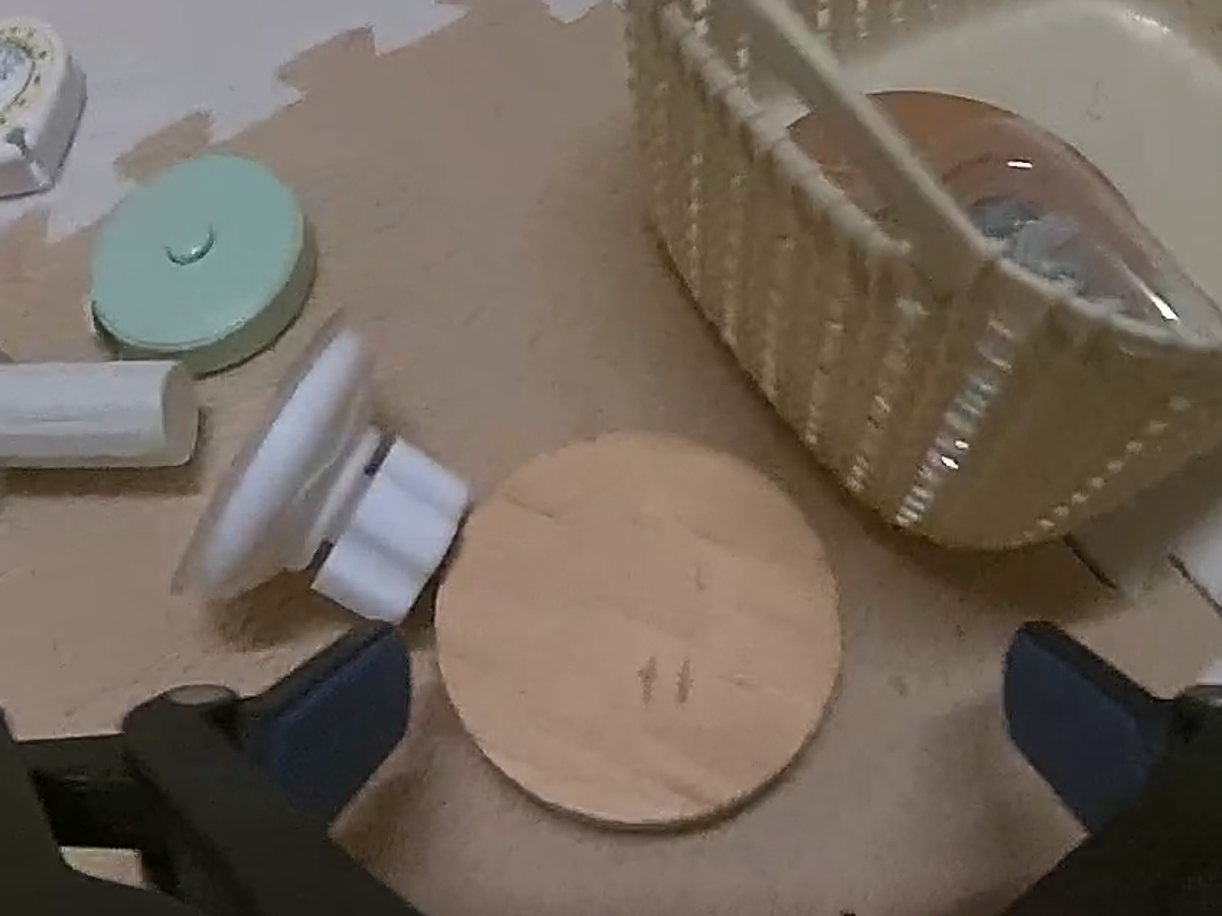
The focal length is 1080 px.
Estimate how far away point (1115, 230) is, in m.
0.217
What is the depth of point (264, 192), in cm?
21.0
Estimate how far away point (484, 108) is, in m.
0.243
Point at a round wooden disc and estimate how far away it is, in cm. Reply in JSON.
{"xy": [636, 628], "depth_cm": 17.0}
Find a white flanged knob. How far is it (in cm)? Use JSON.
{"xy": [323, 476], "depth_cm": 16.0}
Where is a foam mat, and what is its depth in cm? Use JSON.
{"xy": [453, 144], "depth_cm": 23.7}
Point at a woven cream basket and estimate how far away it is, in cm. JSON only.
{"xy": [785, 260], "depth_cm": 15.5}
